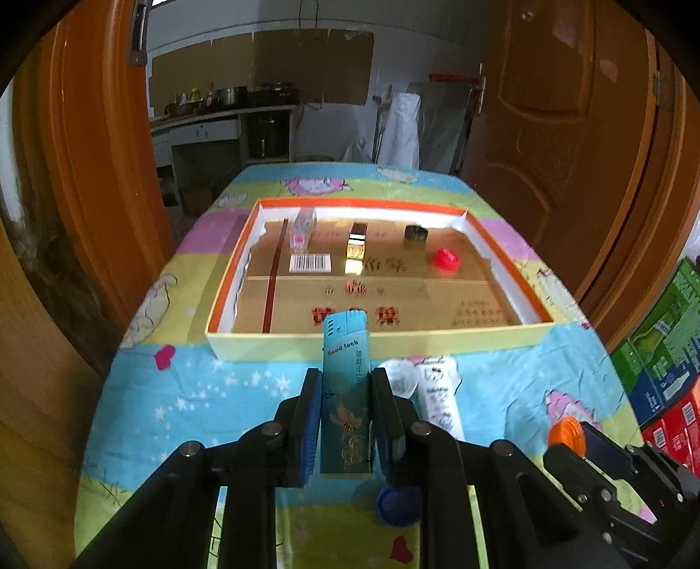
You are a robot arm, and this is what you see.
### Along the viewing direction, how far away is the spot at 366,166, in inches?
approx. 23.8 in

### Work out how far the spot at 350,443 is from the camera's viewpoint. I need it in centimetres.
approx. 10.0 cm

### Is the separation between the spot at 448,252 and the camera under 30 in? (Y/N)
Y

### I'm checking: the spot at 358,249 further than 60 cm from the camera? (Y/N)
N

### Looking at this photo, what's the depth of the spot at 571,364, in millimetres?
approx. 206 mm

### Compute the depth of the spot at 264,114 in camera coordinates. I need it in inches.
approx. 56.4 in

